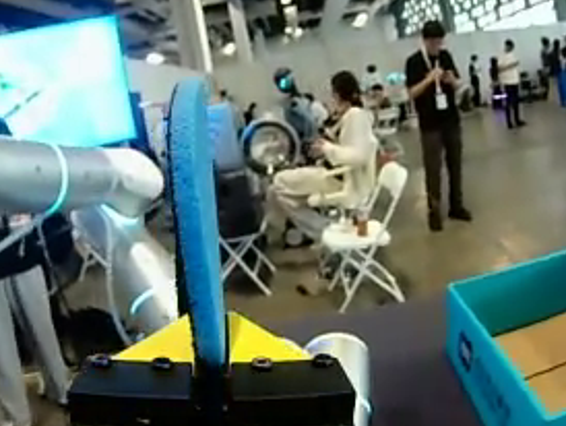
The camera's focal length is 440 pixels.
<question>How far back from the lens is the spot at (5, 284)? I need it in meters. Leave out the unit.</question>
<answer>1.554</answer>
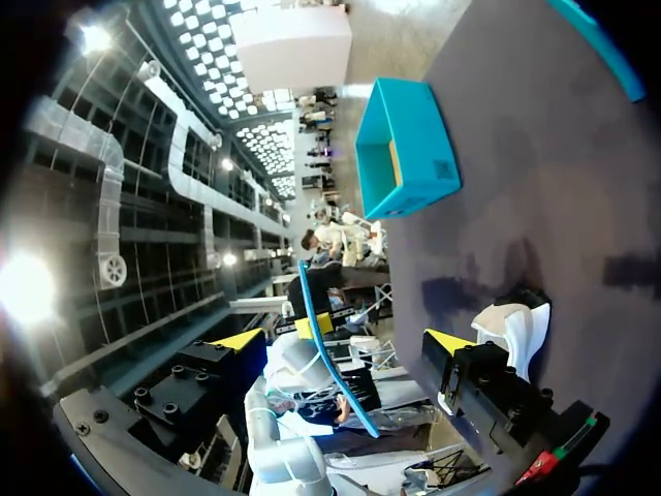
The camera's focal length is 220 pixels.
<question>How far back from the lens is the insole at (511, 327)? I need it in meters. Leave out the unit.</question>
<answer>0.203</answer>
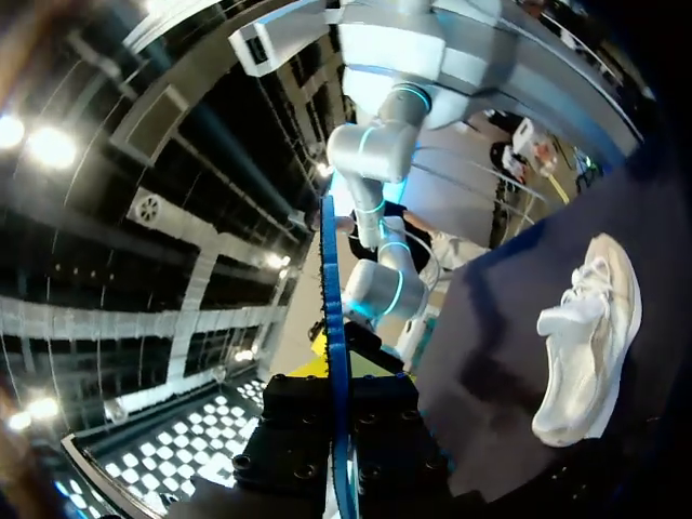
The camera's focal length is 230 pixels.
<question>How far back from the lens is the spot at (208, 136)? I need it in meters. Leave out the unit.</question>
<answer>2.867</answer>
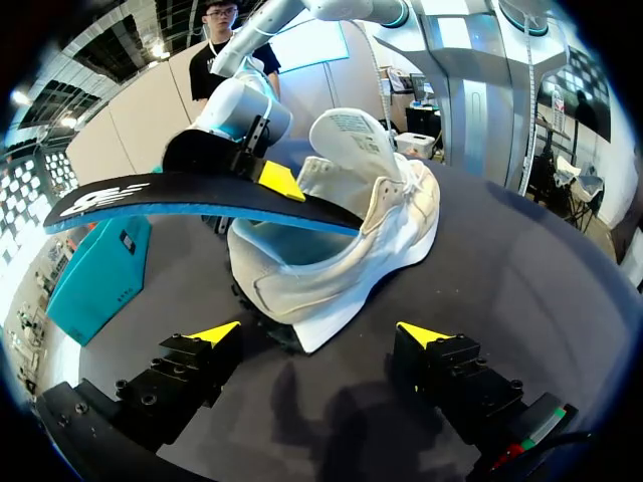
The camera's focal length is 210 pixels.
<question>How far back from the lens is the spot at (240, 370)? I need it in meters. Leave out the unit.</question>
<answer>0.176</answer>
